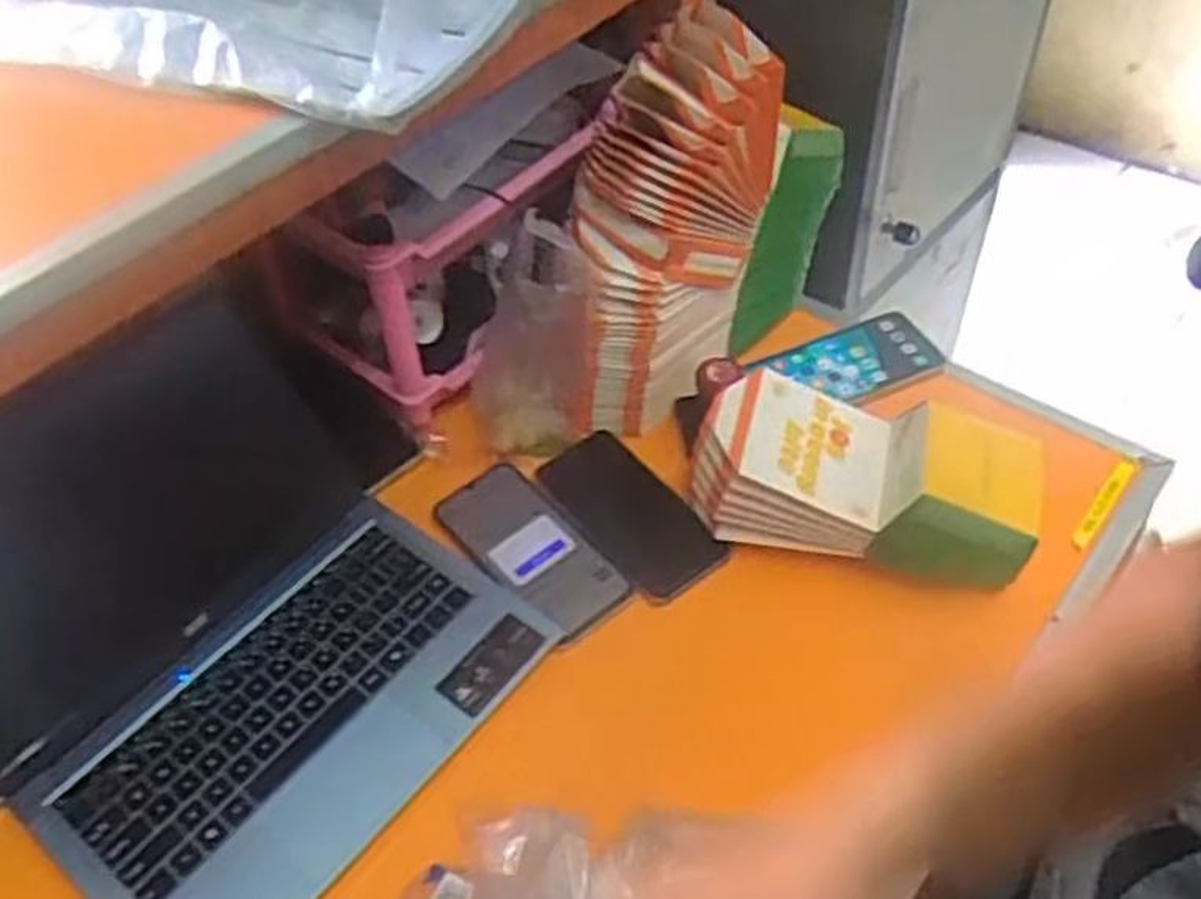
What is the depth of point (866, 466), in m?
0.716
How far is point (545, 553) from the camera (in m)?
0.792
